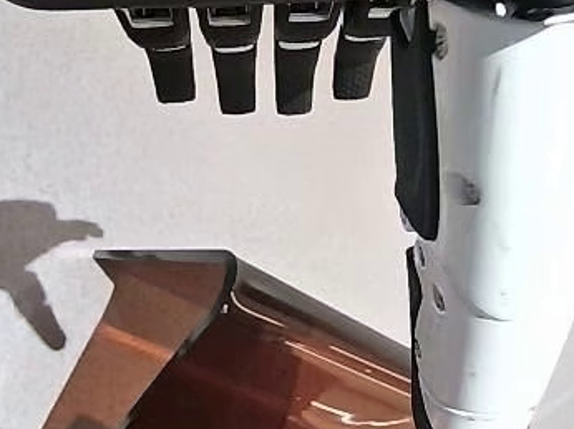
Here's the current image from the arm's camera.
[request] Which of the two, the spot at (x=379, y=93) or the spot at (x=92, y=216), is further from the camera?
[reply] spot at (x=379, y=93)
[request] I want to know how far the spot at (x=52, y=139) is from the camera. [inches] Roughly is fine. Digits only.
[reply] 25
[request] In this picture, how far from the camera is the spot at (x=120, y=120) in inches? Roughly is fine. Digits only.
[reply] 28
